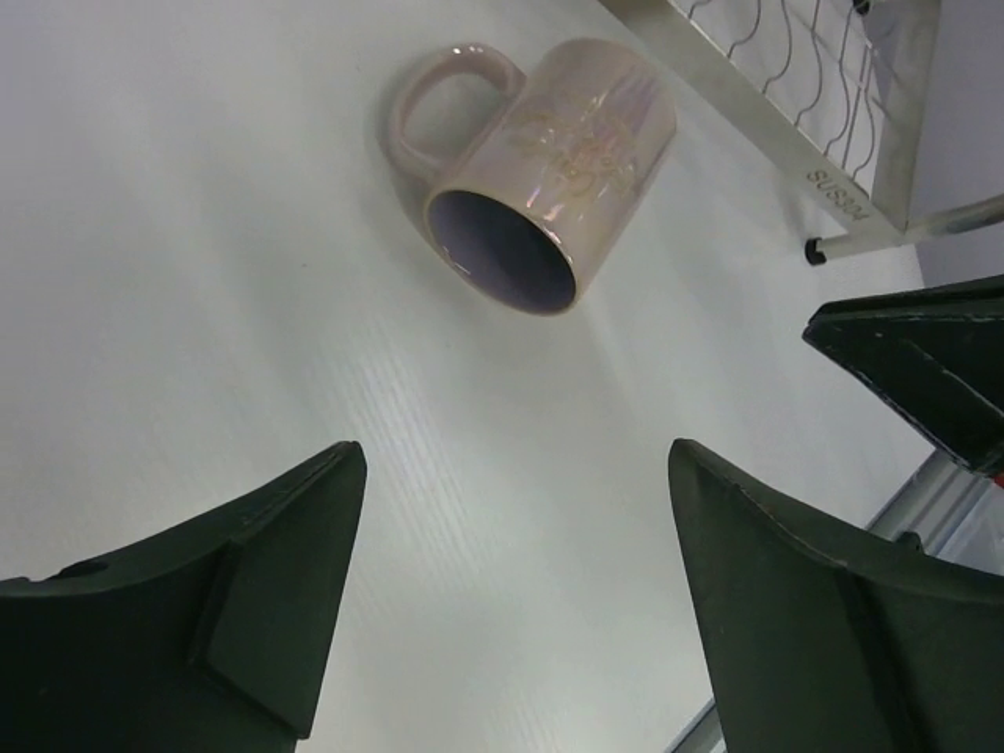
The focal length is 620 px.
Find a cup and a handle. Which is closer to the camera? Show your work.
Cup: at (527, 210), depth ≈ 25.8 cm
Handle: at (482, 61), depth ≈ 33.1 cm
Compare the depths: 25.8 < 33.1
Closer to the camera: cup
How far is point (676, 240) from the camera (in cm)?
42.2
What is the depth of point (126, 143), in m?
0.25
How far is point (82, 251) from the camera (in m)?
0.24
